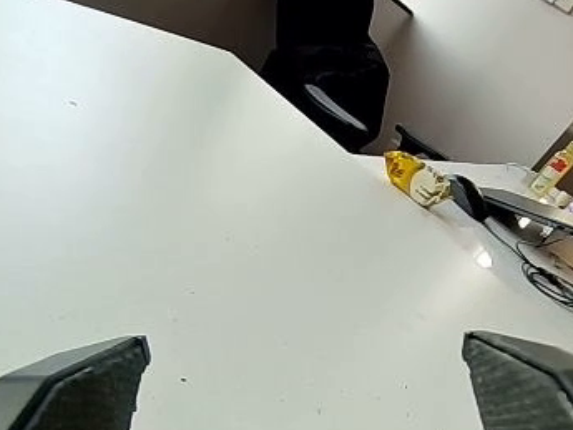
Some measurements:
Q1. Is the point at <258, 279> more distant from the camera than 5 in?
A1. Yep

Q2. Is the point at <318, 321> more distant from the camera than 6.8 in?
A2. Yep

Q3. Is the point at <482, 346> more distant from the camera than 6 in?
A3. Nope

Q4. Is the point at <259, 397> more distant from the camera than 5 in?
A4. Yep

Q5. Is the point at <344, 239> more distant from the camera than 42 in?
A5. Nope

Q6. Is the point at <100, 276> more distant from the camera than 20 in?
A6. Nope

